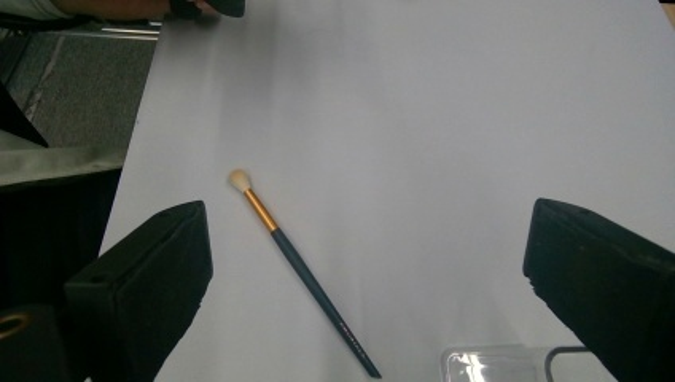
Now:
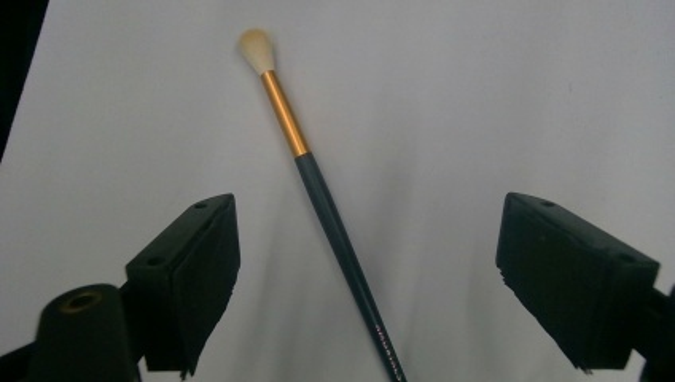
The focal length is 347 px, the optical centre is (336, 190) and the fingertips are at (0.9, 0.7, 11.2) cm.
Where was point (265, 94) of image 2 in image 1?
[247, 202]
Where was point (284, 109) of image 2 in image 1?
[259, 207]
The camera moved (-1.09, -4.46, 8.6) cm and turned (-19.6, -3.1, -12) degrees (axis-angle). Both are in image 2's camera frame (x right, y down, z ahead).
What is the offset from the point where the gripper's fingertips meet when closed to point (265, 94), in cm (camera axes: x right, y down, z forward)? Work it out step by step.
In image 1: (247, 202)
Lens distortion: small
With the camera's turn undone = (247, 202) rotated by (19.6, 3.1, 12) degrees = (275, 63)
Disparity in y = 63 - 94 = -31 px
Pixels from centre = 63 - 190 = -127 px
Depth = (focal length * move down - pixels from centre * move ahead) / disparity = (347 * (-4.46) - (-127) * 8.6) / (-31) = (-1547.62 - (-1092.2)) / (-31) = -455.42 / (-31) = 14.7 cm
Right of the camera = (x - centre x) * depth / focal length = (265 - 336) * 14.7 / 347 = -3.0 cm
Down from the camera = (y - centre y) * depth / focal length = (94 - 190) * 14.7 / 347 = -4.1 cm
Offset = (right, down, depth) - fingertips = (-3.0, -4.1, 14.7) - (0.9, 0.7, 11.2) = (-3.9, -4.8, 3.5) cm
Between the fingers? no
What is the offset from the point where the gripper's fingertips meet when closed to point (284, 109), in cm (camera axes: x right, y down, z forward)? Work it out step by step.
In image 1: (259, 207)
Lens distortion: small
With the camera's turn undone = (259, 207) rotated by (19.6, 3.1, 12) degrees = (286, 71)
Disparity in y = 71 - 109 = -38 px
Pixels from centre = 71 - 190 = -119 px
Depth = (focal length * move down - pixels from centre * move ahead) / disparity = (347 * (-4.46) - (-119) * 8.6) / (-38) = (-1547.62 - (-1023.4)) / (-38) = -524.22 / (-38) = 13.8 cm
Right of the camera = (x - centre x) * depth / focal length = (284 - 336) * 13.8 / 347 = -2.1 cm
Down from the camera = (y - centre y) * depth / focal length = (109 - 190) * 13.8 / 347 = -3.2 cm
Offset = (right, down, depth) - fingertips = (-2.1, -3.2, 13.8) - (0.9, 0.7, 11.2) = (-3.0, -3.9, 2.6) cm
Between the fingers? no
